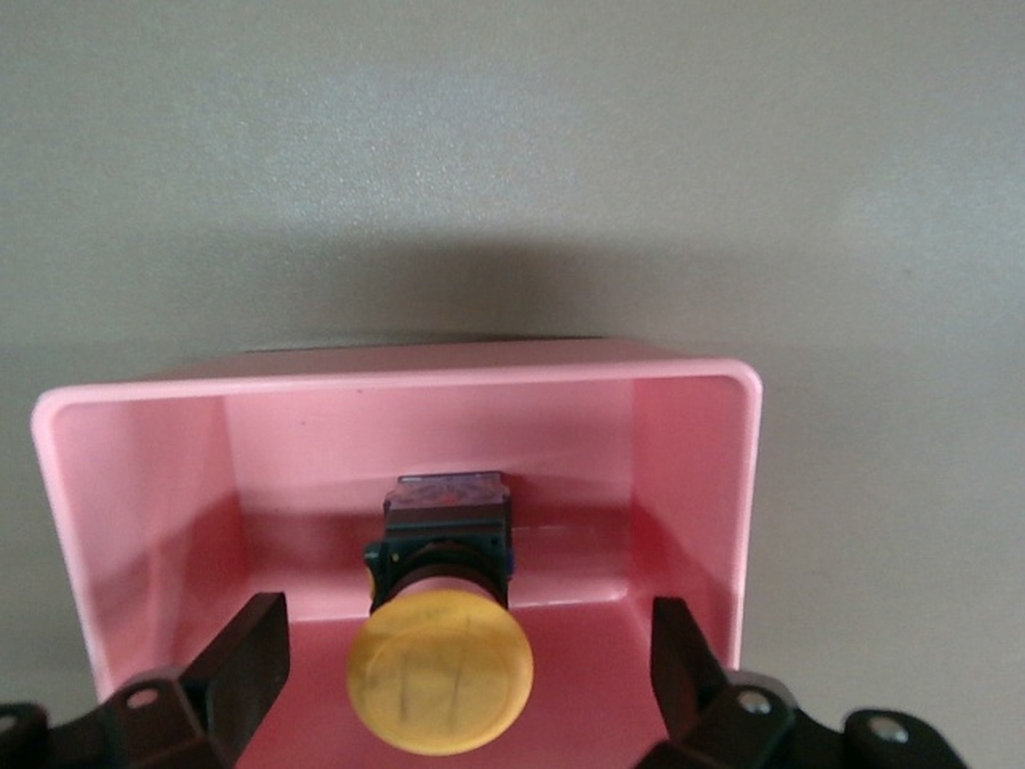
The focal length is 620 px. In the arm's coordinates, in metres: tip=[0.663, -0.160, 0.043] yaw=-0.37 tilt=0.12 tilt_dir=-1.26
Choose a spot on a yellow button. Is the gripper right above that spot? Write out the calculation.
Yellow button: pixel (441, 670)
Spot straight below the gripper: (475, 612)
Offset right in the image: about -0.008 m
Offset up in the image: about 0.010 m, ignoring height (the point only appears below the landing spot because of the viewpoint)
Image right, in the arm's axes = (cos(yaw), sin(yaw)) = (cos(-0.37), sin(-0.37)) = (0.932, -0.362)
Image up, in the arm's axes = (-sin(yaw), cos(yaw)) = (0.362, 0.932)
Move = offset right * image right + offset up * image up = -0.008 * (0.932, -0.362) + 0.010 * (0.362, 0.932) = (-0.004, 0.012) m
Target = tip + move = (0.663, -0.160) + (-0.004, 0.012) = (0.659, -0.148) m
Distance to move = sqrt((-0.004)^2 + 0.012^2) = 0.013 m
Lined up (within 0.02 m)? 0.013 < 0.02, so yes
